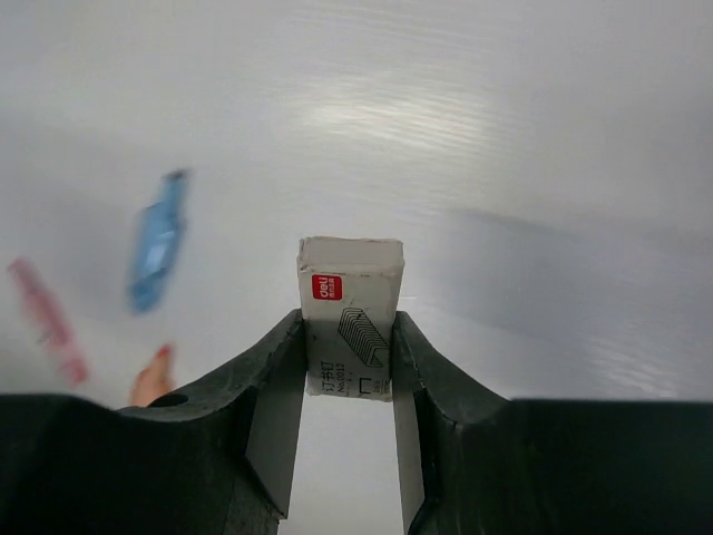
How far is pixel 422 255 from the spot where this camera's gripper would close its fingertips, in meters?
0.104

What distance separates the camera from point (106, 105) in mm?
309

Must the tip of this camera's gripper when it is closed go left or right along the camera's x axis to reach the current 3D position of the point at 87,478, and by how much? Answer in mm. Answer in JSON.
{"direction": "left", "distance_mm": 16}

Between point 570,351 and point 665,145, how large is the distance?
10.6cm

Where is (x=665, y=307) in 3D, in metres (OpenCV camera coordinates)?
(0.140, 0.020, 0.202)

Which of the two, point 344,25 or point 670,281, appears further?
point 344,25

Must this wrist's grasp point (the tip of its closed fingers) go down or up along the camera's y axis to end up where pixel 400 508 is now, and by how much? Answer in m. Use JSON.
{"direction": "down", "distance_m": 0.022}

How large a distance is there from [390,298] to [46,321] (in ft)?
1.351

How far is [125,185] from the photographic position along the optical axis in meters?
0.320

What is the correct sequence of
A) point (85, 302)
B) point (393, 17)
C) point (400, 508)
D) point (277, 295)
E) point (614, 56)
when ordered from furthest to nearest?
point (85, 302) > point (277, 295) > point (393, 17) > point (614, 56) > point (400, 508)

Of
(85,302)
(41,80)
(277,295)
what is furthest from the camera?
(85,302)

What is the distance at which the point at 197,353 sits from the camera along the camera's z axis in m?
0.330

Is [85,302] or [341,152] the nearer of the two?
[341,152]

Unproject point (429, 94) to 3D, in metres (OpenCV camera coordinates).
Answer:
(0.032, -0.087, 0.222)

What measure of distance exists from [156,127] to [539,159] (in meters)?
0.246

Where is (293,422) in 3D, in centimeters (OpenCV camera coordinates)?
(-1.7, 3.7, 10.0)

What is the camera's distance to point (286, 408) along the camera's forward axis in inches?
3.64

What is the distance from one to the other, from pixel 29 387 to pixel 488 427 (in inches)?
21.53

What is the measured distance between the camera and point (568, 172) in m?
0.205

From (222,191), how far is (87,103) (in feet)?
0.436

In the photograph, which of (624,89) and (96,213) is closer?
(624,89)

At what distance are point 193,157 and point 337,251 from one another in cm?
20.8

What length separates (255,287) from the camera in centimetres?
29.4

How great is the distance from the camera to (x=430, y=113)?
8.81 inches

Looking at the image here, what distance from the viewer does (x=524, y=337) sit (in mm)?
231

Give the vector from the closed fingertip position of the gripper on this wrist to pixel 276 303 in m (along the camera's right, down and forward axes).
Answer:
(-0.053, 0.007, 0.141)

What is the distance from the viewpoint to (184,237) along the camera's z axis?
1.011ft
